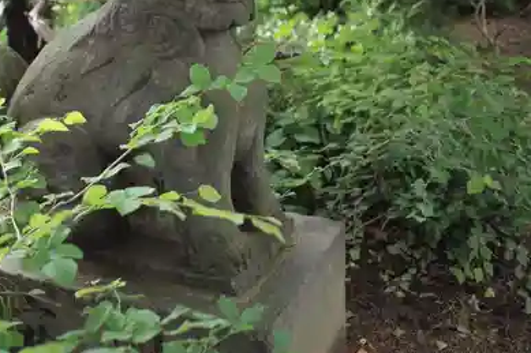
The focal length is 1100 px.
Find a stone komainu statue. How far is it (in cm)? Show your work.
Location: (144, 75)
Edges: (105, 4), (239, 269)
Size in pixels = sqrt((239 - 105)^2 + (269 - 4)^2) = 297 px
Actual size ≈ 54.7 cm
Distance = focal length * actual size / size in pixels = 1100 * 54.7 / 297 = 202.6 cm
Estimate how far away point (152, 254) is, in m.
2.149
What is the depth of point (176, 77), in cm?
200.2
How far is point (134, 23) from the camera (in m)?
2.023
